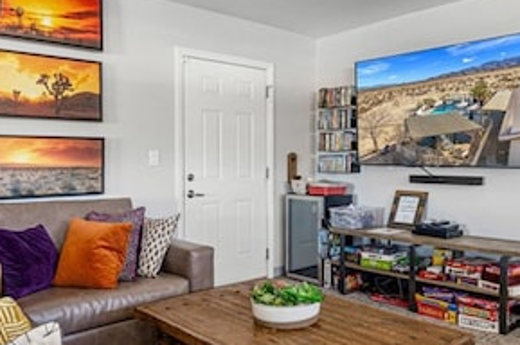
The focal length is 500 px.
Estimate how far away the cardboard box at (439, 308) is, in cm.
359.8
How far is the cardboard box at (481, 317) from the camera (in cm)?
335.4
